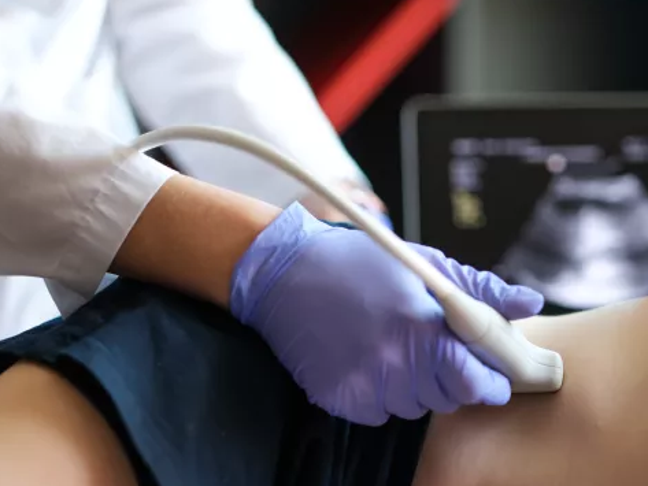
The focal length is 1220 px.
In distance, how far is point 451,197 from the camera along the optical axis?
5.50ft

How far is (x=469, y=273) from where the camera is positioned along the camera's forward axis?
814 mm

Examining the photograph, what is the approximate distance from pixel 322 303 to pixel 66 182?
194 millimetres

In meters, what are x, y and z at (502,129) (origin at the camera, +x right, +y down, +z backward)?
(0.25, -0.16, -1.69)

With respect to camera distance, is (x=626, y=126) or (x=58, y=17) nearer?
(x=58, y=17)

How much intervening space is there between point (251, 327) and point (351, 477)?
122mm

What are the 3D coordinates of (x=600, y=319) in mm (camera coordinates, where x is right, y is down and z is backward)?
(195, 54, -850)

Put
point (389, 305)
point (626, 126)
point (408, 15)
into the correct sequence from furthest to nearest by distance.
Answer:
point (408, 15) → point (626, 126) → point (389, 305)

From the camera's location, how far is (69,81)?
1.16m

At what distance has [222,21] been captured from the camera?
4.14 ft

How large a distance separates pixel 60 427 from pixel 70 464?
22mm

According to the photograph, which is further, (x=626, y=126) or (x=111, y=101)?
(x=626, y=126)

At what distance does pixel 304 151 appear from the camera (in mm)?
1230

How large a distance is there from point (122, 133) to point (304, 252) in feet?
1.64

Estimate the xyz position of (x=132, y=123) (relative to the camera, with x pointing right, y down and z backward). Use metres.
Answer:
(-0.20, -0.12, -1.26)

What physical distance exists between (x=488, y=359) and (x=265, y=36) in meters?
0.66

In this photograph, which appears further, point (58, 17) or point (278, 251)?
point (58, 17)

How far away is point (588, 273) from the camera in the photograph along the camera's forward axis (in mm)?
1696

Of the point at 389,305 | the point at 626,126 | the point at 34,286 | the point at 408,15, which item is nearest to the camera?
the point at 389,305

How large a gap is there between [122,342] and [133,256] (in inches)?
4.0

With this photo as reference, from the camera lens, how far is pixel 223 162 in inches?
50.4

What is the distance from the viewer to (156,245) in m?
0.80

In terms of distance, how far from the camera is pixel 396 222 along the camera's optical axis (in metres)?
2.37
